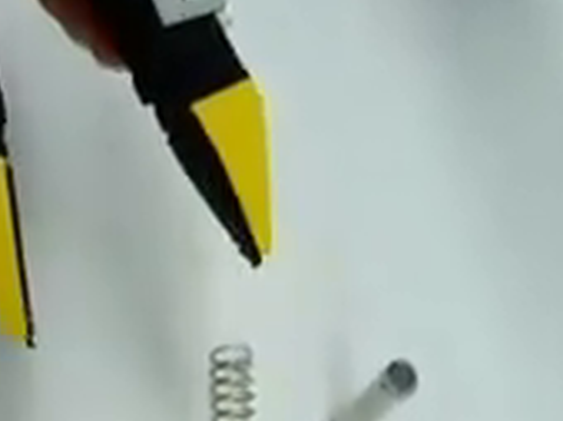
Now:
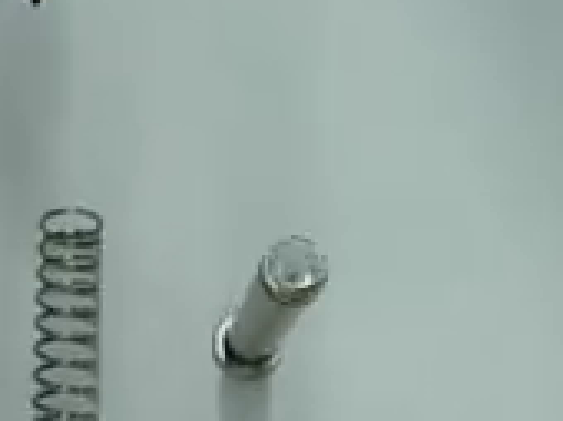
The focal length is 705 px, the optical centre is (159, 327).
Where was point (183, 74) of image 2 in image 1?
[293, 251]
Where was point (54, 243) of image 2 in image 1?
[222, 369]
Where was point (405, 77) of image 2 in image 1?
[437, 253]
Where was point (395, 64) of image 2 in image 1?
[430, 243]
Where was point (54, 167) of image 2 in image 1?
[213, 313]
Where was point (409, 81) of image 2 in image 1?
[439, 255]
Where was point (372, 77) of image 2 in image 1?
[415, 254]
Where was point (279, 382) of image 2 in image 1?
out of view
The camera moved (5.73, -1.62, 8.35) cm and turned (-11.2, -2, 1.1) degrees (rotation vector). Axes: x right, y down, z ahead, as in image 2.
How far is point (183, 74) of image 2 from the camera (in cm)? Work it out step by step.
In image 1: (293, 251)
Lens distortion: too large to triangulate
Depth by eye ≈ 19.0 cm
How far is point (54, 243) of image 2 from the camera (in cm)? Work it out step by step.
In image 1: (222, 369)
Lens distortion: small
Without the rotation = (222, 369) rotated by (11.2, 2, -1.1) degrees = (247, 229)
Parallax in x = 247 − 54 = 193 px
Pixels from centre = 247 − 159 = 88 px
Depth = (focal length × move right − pixels from centre × move ahead) ÷ parallax = (705 × 5.73 − 88 × 8.35) ÷ 193 = (4039.65 − 734.8) ÷ 193 = 3304.85 ÷ 193 = 17.1 cm
